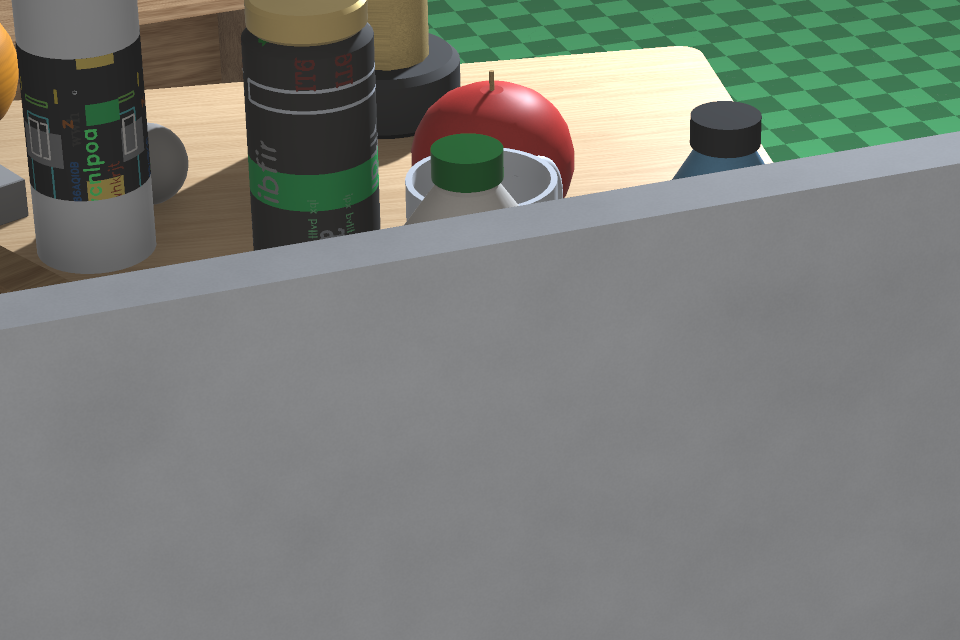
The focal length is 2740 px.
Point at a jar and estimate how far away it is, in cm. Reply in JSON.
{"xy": [310, 120], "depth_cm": 126.6}
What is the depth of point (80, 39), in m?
1.300
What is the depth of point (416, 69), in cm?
149.2
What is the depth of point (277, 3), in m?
1.260
